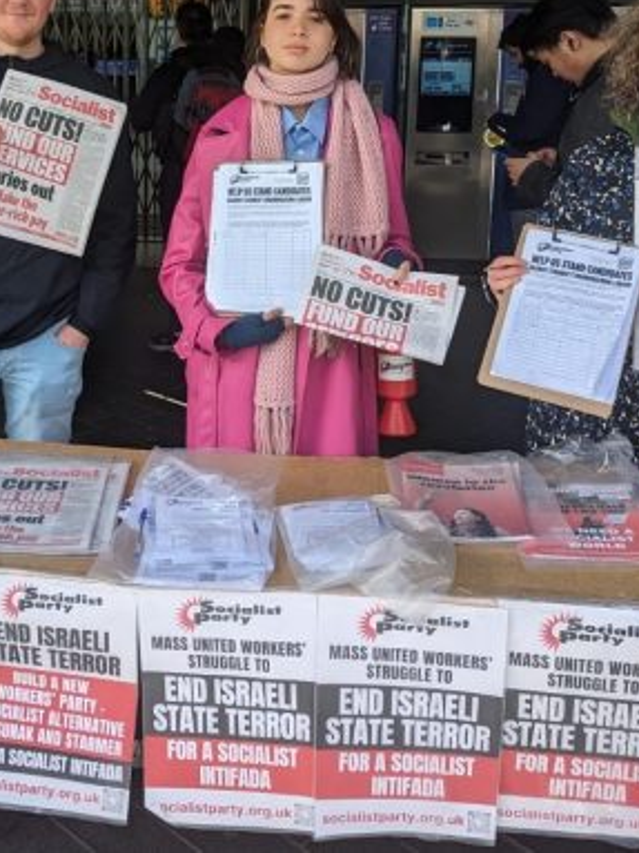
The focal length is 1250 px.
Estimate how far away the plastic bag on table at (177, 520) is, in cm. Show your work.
Edge pixels: (99, 558), (275, 558)
Actual size ≈ 28.0 cm
Apparent size = 275 - 99 = 176 px
Depth = focal length * actual size / apparent size = 1250 * 28.0 / 176 = 198.9 cm
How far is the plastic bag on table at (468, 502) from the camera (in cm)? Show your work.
Edge pixels: (390, 492), (524, 492)
Actual size ≈ 23.2 cm
Apparent size = 524 - 390 = 134 px
Depth = focal length * actual size / apparent size = 1250 * 23.2 / 134 = 216.4 cm
